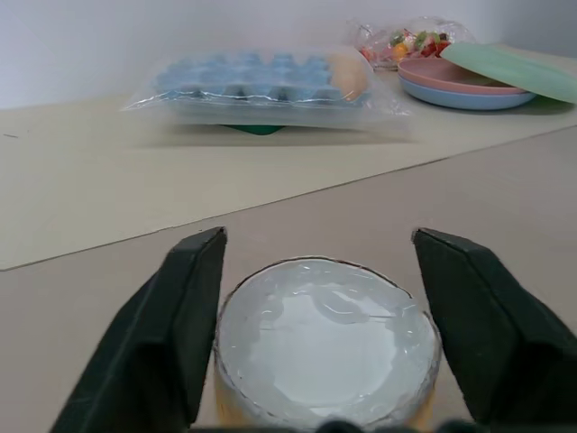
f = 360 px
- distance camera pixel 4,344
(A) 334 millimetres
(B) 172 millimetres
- B
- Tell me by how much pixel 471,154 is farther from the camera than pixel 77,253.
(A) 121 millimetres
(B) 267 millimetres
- A
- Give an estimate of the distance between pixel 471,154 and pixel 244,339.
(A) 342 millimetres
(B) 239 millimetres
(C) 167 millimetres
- A
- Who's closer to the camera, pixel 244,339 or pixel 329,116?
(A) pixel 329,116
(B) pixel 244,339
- B
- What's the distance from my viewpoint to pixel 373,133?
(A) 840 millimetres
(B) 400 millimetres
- B
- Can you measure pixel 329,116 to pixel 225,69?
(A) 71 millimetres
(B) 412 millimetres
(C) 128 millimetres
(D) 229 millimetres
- C
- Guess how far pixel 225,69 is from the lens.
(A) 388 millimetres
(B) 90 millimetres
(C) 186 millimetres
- A
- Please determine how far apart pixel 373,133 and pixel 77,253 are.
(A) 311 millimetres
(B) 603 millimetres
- A
